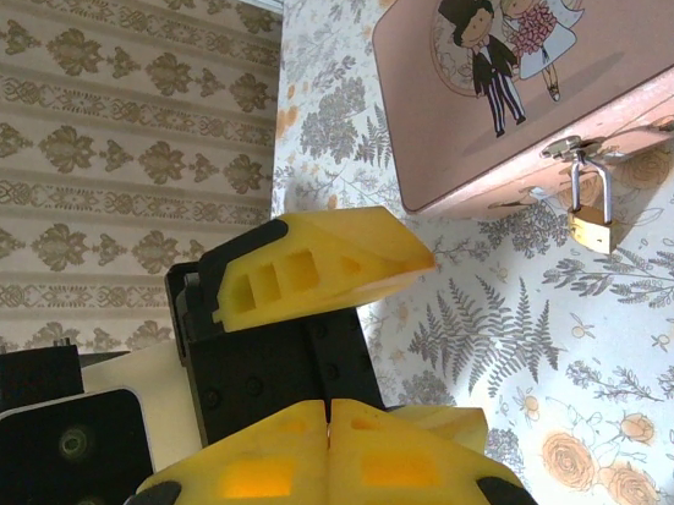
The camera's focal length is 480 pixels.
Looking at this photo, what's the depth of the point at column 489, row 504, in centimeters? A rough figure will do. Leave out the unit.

6

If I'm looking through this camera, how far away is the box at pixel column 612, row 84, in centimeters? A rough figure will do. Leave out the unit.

24

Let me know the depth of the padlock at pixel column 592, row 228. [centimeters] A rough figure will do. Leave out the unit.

30

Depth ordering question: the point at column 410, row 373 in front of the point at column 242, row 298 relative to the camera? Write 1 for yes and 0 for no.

0

